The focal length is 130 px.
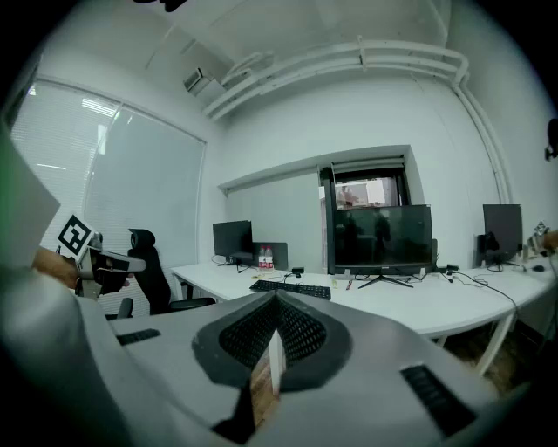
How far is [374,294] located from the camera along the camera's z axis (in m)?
0.525

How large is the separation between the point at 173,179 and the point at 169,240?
65.3 cm

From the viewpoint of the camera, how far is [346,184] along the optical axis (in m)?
1.230

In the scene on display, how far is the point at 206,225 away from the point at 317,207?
1.310 metres

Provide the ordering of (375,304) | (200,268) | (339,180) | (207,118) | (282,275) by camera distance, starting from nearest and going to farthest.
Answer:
(375,304) < (282,275) < (200,268) < (339,180) < (207,118)

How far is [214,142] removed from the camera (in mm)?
1590

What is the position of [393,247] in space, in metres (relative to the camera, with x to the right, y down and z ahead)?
(0.658, 0.121, 0.603)

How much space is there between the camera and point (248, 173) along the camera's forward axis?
1.418 metres

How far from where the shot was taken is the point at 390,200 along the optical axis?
1061mm

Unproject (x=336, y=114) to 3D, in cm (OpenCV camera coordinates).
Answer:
(56.7, -107.1, 97.8)

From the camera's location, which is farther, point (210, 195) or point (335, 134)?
point (210, 195)

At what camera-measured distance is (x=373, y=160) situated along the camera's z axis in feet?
3.201

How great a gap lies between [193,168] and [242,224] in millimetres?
1008

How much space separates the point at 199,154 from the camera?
141.5cm

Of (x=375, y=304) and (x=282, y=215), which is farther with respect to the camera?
(x=282, y=215)

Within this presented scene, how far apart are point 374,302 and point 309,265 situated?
75.4cm

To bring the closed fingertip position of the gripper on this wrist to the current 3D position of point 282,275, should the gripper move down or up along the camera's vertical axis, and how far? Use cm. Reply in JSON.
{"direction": "down", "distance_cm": 32.4}

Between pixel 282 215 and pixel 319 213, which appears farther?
pixel 282 215

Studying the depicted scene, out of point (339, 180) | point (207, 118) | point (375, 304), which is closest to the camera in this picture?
point (375, 304)

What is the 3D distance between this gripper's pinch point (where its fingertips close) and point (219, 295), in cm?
71.1

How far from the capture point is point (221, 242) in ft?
4.361

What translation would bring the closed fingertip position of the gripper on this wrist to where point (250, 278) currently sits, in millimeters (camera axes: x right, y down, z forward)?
(-193, 333, 809)

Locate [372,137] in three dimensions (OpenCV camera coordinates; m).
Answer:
(0.792, -0.742, 0.835)

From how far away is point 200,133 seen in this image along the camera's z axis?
138.5 centimetres

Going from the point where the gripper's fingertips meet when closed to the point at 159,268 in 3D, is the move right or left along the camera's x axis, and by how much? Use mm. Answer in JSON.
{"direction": "left", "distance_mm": 1072}

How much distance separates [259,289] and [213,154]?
1797 millimetres

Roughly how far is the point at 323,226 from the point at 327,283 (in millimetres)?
575
